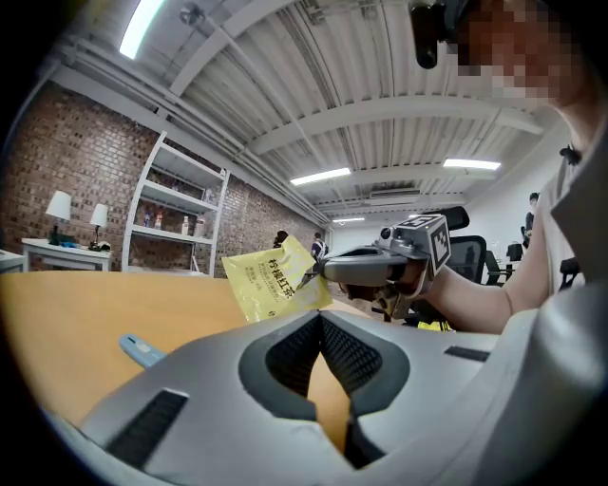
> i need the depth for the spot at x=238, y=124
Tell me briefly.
1.84 m.
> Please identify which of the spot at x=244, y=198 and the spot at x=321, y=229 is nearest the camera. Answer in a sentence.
I'd say the spot at x=244, y=198.
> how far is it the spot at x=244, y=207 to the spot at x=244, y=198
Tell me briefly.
Roughly 0.17 m.
